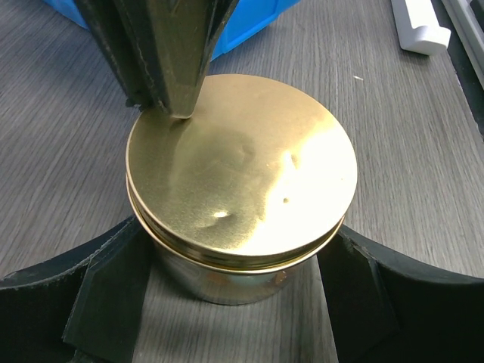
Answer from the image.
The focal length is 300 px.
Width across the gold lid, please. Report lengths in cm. About 7.7 centimetres.
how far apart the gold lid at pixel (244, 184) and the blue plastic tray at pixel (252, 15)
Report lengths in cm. About 16.6 centimetres.
